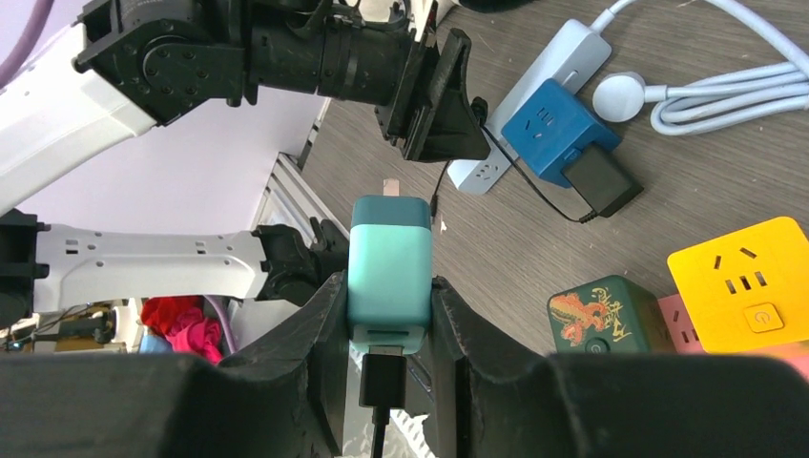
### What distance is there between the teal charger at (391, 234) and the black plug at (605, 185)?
about 23.7 cm

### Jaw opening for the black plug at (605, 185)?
about 3.4 cm

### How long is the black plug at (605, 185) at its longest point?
about 4.9 cm

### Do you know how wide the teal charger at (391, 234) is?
about 2.6 cm

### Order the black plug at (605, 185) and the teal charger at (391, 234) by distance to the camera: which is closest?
the teal charger

